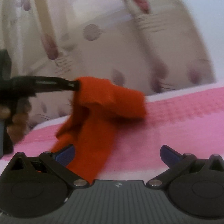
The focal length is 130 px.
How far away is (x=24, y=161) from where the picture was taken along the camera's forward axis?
2.64 inches

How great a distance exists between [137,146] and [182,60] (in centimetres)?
33.0

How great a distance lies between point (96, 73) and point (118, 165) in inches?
14.91

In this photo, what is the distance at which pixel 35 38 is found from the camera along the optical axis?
0.505 meters

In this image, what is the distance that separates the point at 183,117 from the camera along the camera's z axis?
0.974 feet

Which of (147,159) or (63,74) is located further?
(63,74)

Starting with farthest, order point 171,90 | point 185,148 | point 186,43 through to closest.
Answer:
1. point 171,90
2. point 186,43
3. point 185,148

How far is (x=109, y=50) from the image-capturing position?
43.9 cm

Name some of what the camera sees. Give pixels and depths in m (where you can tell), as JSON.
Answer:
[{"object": "orange-red garment", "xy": [101, 110]}, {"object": "pink bed", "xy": [197, 120], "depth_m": 0.261}]

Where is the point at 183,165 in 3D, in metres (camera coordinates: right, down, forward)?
(0.045, 0.034, 0.067)

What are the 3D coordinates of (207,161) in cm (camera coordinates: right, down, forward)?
(6.4, 3.4, 6.4)

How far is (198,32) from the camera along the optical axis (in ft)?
0.999

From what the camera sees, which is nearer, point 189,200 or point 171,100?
point 189,200

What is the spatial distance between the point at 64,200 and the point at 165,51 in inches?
17.88

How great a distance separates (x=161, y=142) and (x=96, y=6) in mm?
502

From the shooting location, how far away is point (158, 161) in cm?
21.8

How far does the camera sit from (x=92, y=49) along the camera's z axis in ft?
1.493

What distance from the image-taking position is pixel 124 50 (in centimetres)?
42.5
